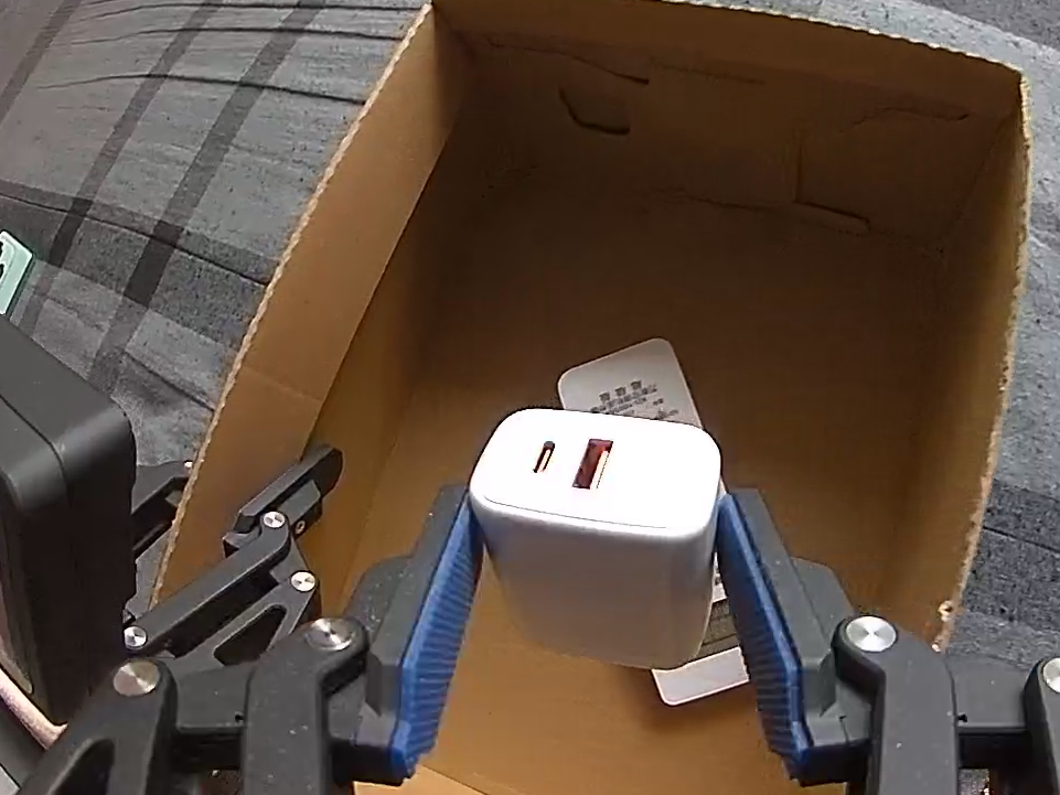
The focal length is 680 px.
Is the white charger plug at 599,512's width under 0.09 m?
yes
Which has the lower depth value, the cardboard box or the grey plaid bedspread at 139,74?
the cardboard box
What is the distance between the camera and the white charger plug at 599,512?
0.104 m
